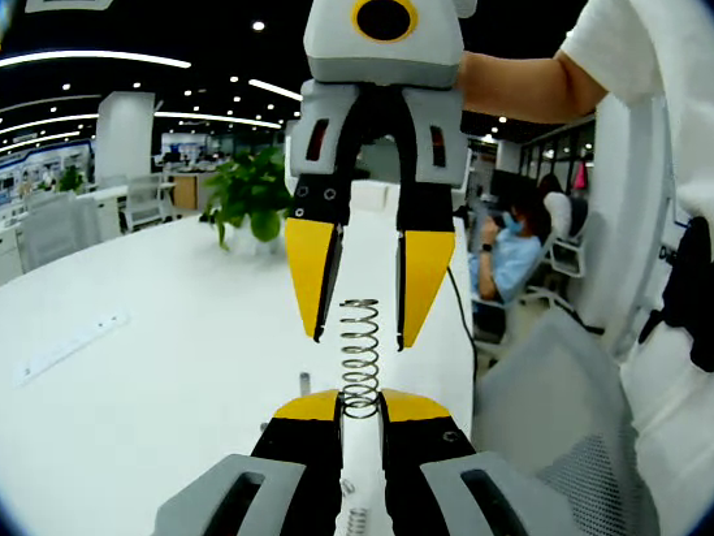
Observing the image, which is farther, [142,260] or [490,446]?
[142,260]

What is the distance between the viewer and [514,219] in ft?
3.417

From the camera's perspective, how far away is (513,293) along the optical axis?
957mm

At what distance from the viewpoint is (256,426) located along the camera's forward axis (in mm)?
263

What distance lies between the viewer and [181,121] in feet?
15.456

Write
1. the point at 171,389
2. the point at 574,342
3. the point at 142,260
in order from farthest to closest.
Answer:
the point at 142,260 > the point at 171,389 > the point at 574,342

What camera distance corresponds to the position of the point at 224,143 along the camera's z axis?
5.581 meters

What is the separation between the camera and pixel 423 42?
0.092 m

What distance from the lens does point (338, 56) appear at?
0.104m

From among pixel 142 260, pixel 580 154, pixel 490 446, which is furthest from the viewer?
pixel 580 154

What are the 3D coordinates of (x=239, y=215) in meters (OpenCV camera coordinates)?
(-0.298, -0.133, 0.649)

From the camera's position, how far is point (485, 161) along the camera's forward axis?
517.1cm

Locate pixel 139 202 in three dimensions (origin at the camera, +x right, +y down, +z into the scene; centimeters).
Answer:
(-233.0, -69.2, 222.3)

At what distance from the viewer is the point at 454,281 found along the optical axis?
707 mm

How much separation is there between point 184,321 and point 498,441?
517 millimetres

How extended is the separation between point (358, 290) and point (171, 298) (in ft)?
1.348

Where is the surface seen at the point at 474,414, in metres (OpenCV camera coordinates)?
(0.163, 0.204, 0.321)

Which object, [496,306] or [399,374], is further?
[496,306]

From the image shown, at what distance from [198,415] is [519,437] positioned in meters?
0.369

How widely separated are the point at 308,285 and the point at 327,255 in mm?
14

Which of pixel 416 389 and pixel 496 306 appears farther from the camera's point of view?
pixel 496 306

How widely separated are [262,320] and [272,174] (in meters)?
0.367

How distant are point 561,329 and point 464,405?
0.523 feet
